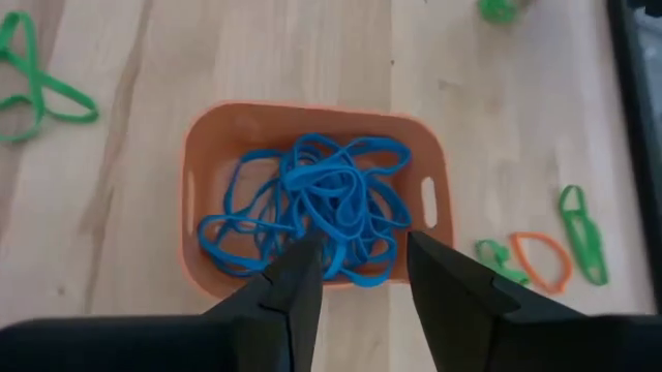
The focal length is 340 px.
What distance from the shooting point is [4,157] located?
186mm

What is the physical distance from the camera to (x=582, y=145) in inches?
13.84

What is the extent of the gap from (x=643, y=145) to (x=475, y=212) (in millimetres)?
245

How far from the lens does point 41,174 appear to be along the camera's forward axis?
0.625ft

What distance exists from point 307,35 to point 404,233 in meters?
0.172

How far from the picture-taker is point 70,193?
19.3 cm

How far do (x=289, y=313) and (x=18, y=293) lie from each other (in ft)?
0.652

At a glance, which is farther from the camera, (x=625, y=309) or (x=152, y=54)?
(x=625, y=309)

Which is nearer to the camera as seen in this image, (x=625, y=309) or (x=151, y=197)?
(x=151, y=197)

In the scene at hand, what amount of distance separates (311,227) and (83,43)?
187mm

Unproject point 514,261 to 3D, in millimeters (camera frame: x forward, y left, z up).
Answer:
(290, -158, -65)

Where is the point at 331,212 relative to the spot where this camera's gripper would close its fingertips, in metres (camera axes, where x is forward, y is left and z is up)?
(0.100, 0.011, 0.003)

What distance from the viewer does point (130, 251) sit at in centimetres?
19.7

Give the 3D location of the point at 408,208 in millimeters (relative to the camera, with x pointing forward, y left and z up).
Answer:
(240, -54, -15)

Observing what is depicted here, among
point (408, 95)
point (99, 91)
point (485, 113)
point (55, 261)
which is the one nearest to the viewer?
point (55, 261)

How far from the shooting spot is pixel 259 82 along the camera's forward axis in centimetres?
24.6

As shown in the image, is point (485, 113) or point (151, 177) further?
point (485, 113)

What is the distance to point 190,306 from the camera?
202mm

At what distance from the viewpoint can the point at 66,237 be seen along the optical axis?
0.618 ft

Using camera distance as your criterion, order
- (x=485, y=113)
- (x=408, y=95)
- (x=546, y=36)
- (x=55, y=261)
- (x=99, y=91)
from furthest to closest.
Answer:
(x=546, y=36) > (x=485, y=113) > (x=408, y=95) > (x=99, y=91) > (x=55, y=261)

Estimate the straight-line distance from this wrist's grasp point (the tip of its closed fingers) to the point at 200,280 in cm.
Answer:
9.1

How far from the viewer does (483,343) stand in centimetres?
6.2

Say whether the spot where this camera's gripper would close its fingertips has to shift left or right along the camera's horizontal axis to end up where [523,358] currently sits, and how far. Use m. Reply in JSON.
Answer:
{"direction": "right", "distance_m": 0.019}

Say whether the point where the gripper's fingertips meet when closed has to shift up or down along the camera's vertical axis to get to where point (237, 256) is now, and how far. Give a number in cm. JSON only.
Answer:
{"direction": "down", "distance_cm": 2.3}

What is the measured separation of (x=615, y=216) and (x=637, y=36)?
22.8 cm

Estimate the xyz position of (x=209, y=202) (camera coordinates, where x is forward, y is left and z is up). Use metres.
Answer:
(0.210, 0.077, -0.009)
